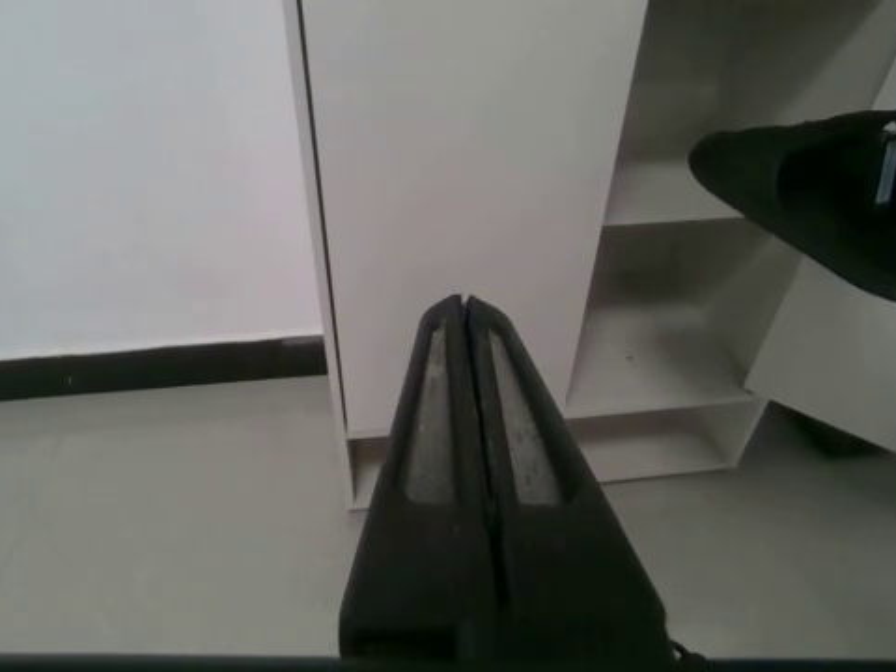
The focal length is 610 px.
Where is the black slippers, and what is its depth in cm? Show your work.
Pixel: (846, 178)
Endpoints: (849, 115), (877, 296)
Size in pixels = sqrt((877 - 849)^2 + (296 - 115)^2) = 183 px
Physical size ≈ 9.3 cm
Distance = focal length * physical size / size in pixels = 610 * 9.3 / 183 = 31.0 cm
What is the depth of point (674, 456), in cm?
67.5
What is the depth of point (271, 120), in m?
0.590
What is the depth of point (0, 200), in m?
0.601
